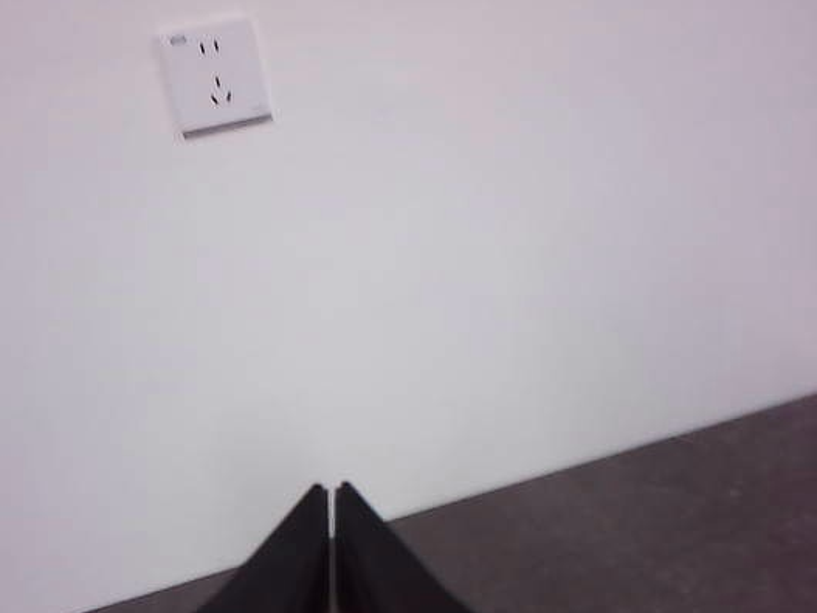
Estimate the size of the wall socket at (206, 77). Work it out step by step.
Physical span ≈ 8.8 cm
Endpoints: (169, 85), (260, 66)
Apparent span = sqrt((260 - 169)^2 + (85 - 66)^2) = 93 px
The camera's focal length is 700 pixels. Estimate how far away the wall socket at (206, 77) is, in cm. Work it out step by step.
Distance from the camera = focal length * physical span / apparent span = 700 * 8.8 / 93 = 66.2 cm
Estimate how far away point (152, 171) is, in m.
0.675
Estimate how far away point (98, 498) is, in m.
0.739
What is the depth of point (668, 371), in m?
0.863
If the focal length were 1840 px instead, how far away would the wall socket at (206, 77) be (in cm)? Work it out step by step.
Distance from the camera = focal length * physical span / apparent span = 1840 * 8.8 / 93 = 174.1 cm
